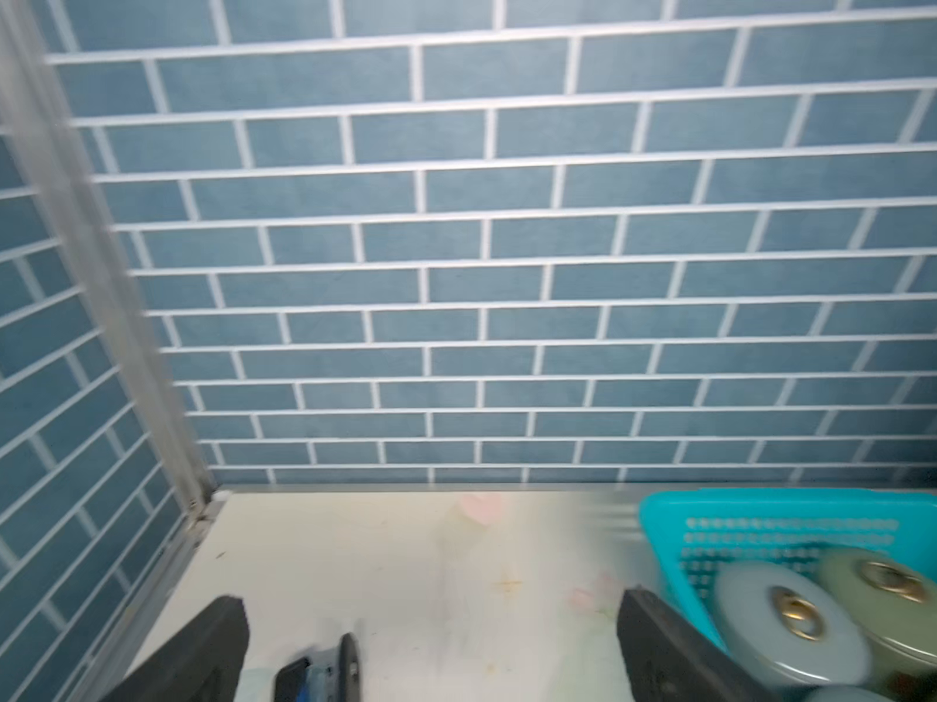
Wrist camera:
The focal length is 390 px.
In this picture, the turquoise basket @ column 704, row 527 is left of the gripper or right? Right.
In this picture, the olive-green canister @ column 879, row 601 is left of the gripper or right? Right.
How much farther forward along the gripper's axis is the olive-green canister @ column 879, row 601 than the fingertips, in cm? 10.9 cm.
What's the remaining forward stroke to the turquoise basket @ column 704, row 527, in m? 0.176 m.
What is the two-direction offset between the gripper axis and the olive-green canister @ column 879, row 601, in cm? 30.2 cm to the right; 15.6 cm down.
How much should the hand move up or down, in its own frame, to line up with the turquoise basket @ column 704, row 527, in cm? 16.5 cm down.
